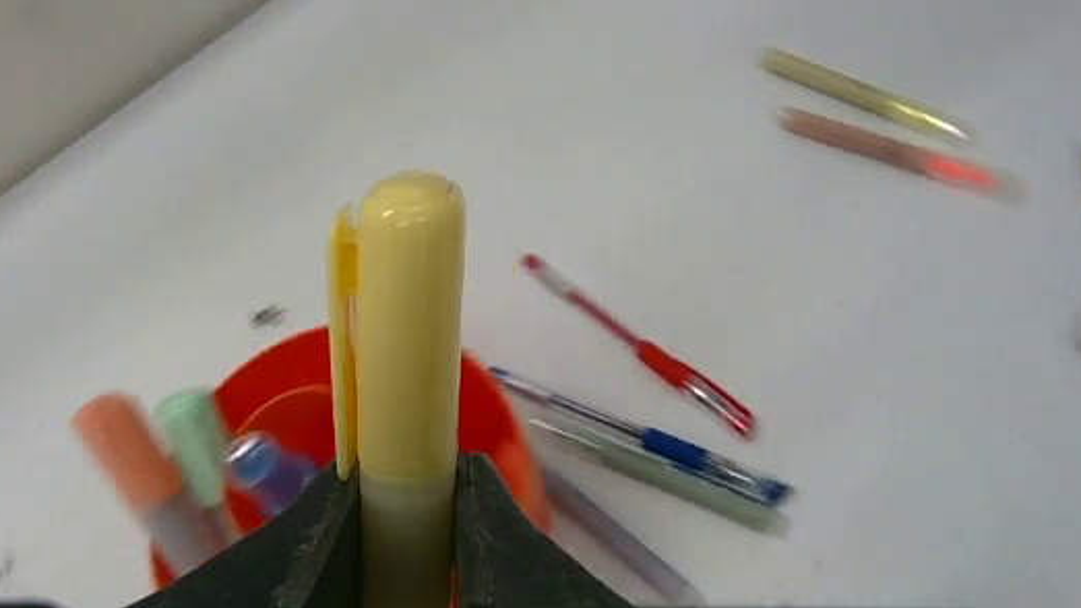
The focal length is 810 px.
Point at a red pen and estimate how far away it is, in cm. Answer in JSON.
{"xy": [683, 377], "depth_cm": 37.4}
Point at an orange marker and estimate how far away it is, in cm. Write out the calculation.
Location: (108, 422)
Endpoints: (124, 498), (173, 463)
Span in pixels = sqrt((173 - 124)^2 + (498 - 463)^2) = 60 px
Actual span ≈ 2.1 cm
Distance from the camera = focal length * actual span / span in pixels = 810 * 2.1 / 60 = 28.4 cm
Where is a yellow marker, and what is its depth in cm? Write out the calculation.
Location: (904, 112)
Endpoints: (761, 56), (969, 136)
Span in pixels = sqrt((969 - 761)^2 + (136 - 56)^2) = 223 px
Actual span ≈ 11.6 cm
Distance from the camera = focal length * actual span / span in pixels = 810 * 11.6 / 223 = 42.1 cm
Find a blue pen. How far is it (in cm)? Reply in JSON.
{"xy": [683, 453], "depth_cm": 35.6}
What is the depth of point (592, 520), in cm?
35.6
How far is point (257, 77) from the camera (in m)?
0.58
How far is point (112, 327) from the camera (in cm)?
50.0
